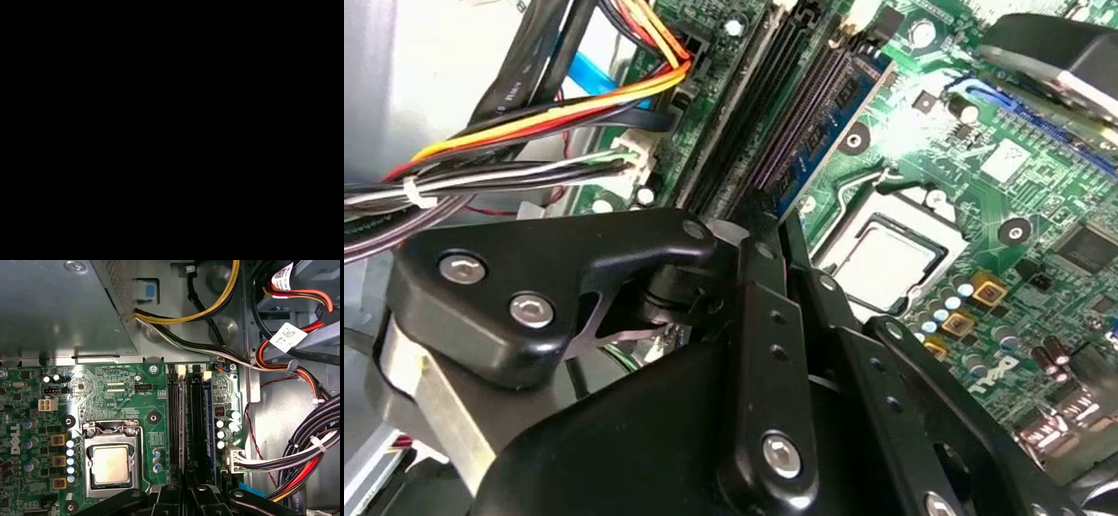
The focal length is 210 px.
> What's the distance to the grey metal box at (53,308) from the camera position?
Approx. 90 millimeters.
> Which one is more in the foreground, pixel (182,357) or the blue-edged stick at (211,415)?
The blue-edged stick at (211,415).
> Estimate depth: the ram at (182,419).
Approx. 179 millimeters.
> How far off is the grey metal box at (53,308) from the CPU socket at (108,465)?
Approx. 135 millimeters.
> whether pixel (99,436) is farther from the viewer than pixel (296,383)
Nope.
